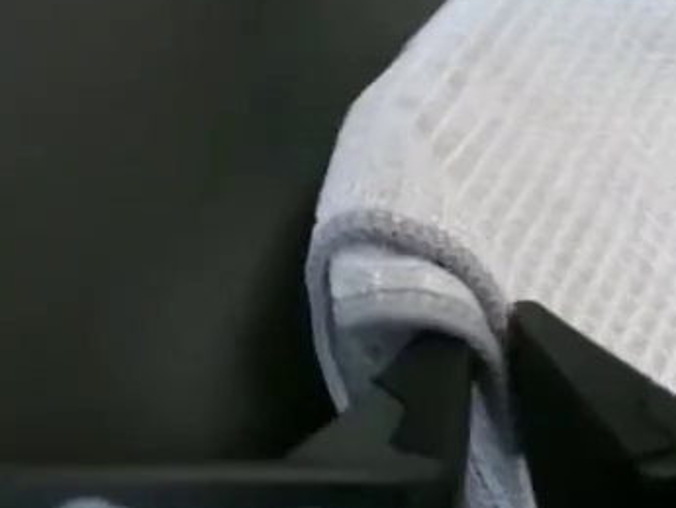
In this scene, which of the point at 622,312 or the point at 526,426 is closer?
the point at 526,426

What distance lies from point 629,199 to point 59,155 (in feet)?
0.494

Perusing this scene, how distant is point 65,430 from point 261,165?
71 millimetres

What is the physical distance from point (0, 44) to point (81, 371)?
3.06 inches

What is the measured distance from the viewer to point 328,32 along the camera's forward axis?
0.587ft

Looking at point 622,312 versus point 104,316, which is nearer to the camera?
point 104,316

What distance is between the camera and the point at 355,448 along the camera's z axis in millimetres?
61

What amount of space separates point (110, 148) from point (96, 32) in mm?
32

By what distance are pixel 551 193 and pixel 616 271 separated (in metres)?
0.028

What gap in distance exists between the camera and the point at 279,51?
0.566 ft

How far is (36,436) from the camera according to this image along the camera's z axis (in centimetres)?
13.1

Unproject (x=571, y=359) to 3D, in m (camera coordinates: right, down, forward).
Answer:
(0.030, 0.013, 0.078)

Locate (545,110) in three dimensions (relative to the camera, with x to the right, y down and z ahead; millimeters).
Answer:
(61, -42, 181)

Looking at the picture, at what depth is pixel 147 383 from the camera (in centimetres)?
13.8

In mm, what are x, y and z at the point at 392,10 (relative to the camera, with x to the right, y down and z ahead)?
(17, -73, 188)

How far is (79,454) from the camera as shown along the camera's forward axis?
131 mm

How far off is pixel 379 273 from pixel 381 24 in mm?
104

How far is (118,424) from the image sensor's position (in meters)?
0.135

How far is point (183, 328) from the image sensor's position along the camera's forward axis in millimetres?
144

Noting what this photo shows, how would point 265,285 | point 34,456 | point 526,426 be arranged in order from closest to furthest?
point 526,426 < point 34,456 < point 265,285

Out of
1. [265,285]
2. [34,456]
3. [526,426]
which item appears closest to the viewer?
[526,426]

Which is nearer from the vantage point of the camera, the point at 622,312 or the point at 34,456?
the point at 34,456

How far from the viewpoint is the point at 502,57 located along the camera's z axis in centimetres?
18.2
